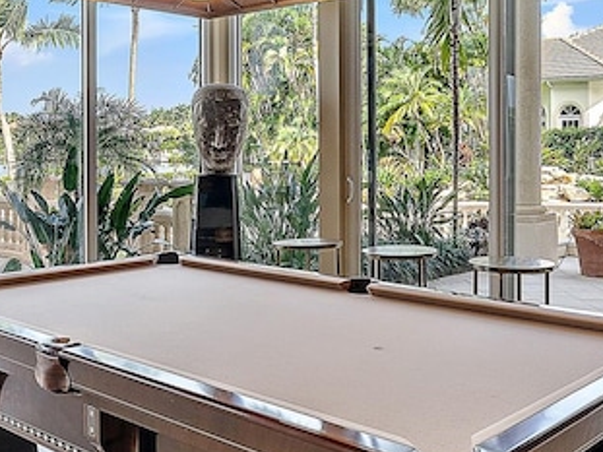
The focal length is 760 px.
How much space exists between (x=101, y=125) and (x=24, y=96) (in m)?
0.60

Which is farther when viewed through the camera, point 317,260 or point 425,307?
point 317,260

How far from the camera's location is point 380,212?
5232 mm

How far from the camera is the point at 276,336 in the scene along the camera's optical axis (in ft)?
7.71

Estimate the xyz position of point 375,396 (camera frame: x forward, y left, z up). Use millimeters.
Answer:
(1800, -173, -394)

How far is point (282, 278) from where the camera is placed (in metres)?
3.25

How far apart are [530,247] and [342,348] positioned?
273cm

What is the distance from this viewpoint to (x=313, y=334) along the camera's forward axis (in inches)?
93.4

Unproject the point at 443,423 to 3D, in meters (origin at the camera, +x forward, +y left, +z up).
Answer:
(1.63, -0.30, -0.41)

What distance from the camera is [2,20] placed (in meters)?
5.07

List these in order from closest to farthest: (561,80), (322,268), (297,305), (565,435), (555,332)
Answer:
(565,435), (555,332), (297,305), (561,80), (322,268)

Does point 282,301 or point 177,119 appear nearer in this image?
point 282,301

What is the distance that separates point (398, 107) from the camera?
5.11 m

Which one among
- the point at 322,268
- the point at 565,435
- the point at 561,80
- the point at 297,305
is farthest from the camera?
the point at 322,268

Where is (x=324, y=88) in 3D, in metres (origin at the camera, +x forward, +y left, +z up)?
(5.24, -0.16, 0.97)

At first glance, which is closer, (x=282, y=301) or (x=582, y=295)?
(x=282, y=301)

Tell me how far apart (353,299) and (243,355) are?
82 centimetres

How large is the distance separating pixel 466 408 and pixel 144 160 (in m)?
4.53

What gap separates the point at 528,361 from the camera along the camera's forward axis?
2067 millimetres

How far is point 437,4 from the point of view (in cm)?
482

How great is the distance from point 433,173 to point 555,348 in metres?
2.88

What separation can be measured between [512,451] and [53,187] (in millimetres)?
4533

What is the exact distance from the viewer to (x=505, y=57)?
14.9 feet
